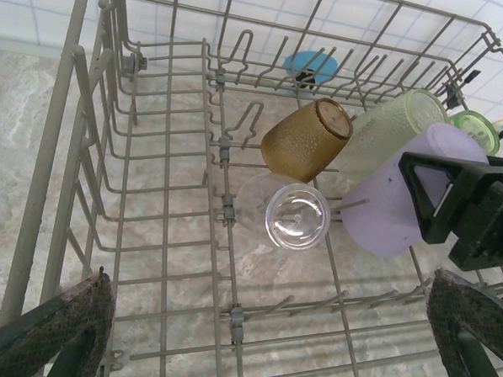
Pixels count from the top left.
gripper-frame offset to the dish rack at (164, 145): 12.8 cm to the left, 7.7 cm down, 30.3 cm forward
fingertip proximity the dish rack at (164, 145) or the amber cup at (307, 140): amber cup
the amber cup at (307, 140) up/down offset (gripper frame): 4.3 cm down
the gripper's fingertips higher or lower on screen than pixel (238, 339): higher
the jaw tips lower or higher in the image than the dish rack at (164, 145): lower
